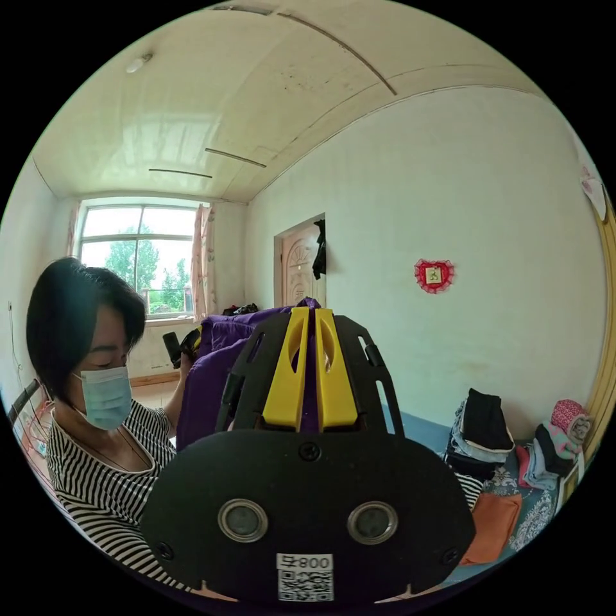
* **farthest of the surface at 244,213 and the surface at 436,179:** surface at 244,213
* **distance from camera to the surface at 312,158 (cm):** 233
* **the surface at 264,203 depth value (cm):** 354
* **nearer the camera, the surface at 393,323 or the surface at 206,247:** surface at 393,323
* **the surface at 274,283 depth estimate (cm):** 338
* **the surface at 436,179 / the surface at 312,158 distance (cm):** 209
* **spatial distance the surface at 393,323 to the surface at 274,283 (cm):** 236
